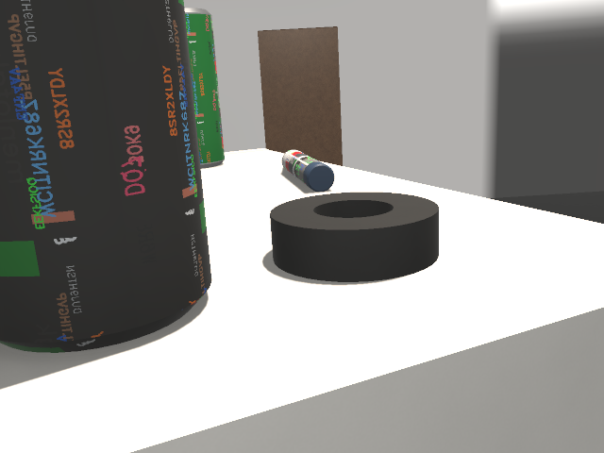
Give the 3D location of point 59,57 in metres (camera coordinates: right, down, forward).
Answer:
(-0.057, -0.040, 0.132)

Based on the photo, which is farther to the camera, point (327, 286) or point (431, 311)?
point (327, 286)

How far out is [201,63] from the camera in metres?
0.472

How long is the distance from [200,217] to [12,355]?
6.5 cm

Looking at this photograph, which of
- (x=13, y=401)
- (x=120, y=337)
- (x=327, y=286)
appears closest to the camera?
(x=13, y=401)

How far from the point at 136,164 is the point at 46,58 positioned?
0.106ft

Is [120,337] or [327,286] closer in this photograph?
[120,337]

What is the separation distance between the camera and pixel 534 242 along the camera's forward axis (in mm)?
230

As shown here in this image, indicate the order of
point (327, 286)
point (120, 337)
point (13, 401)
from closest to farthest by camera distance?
point (13, 401) < point (120, 337) < point (327, 286)

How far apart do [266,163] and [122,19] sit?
1.196ft

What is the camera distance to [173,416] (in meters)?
0.120

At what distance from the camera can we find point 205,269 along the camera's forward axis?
17.7cm

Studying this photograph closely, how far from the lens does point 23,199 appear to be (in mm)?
138

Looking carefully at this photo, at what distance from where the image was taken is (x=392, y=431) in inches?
5.41

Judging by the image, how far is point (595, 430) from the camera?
17.4 centimetres

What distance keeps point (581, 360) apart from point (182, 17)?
6.04 inches

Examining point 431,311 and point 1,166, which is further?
point 431,311

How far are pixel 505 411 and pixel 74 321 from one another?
0.119 m

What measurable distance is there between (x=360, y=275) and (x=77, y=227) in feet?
0.314

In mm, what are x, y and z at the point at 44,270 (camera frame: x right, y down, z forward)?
(-66, 11, 142)

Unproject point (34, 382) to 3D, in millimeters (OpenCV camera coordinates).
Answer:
(-67, 39, 139)

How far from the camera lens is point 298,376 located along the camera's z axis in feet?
0.440

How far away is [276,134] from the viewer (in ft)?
10.014
